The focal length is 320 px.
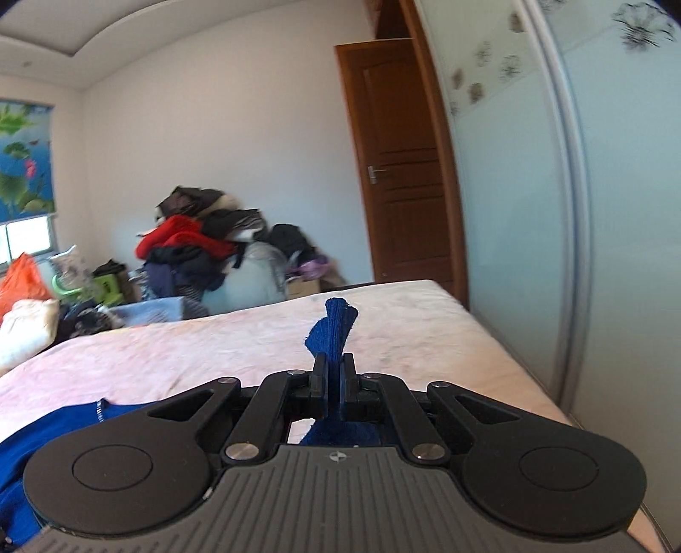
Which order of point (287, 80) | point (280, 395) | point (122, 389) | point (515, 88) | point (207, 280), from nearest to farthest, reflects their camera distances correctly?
point (280, 395) → point (122, 389) → point (515, 88) → point (207, 280) → point (287, 80)

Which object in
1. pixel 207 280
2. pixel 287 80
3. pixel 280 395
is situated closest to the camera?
pixel 280 395

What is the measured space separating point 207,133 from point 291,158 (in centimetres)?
77.7

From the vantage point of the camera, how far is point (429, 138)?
2222 millimetres

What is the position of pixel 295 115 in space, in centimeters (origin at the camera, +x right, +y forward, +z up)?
(-32.8, 223.4, 132.5)

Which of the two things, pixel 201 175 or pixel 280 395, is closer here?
pixel 280 395

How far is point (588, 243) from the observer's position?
52.1cm

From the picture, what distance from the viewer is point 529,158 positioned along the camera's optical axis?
68.9 cm

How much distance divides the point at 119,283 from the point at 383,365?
109.91 inches

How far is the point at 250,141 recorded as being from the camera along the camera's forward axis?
2283mm

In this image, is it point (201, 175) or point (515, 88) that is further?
point (201, 175)

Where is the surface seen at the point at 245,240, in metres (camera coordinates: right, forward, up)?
(-0.620, 2.076, 0.289)

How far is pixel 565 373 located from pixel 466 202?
0.813 m

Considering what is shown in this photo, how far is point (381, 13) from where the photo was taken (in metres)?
1.604

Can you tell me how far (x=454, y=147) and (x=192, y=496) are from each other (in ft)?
4.636

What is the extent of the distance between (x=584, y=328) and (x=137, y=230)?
3123mm

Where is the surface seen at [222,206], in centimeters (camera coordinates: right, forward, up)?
(-84.7, 218.3, 57.2)

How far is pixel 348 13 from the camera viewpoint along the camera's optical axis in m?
1.977

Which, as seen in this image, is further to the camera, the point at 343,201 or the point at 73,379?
the point at 343,201

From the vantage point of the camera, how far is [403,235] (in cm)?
242.6

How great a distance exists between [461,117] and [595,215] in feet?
2.549

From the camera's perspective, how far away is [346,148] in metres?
2.302

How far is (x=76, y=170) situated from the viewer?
86.14 inches
